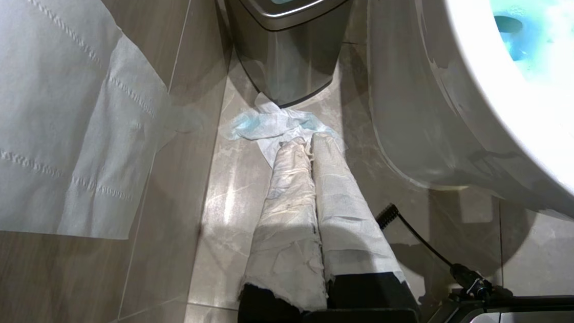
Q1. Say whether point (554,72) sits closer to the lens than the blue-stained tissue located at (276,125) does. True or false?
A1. True.

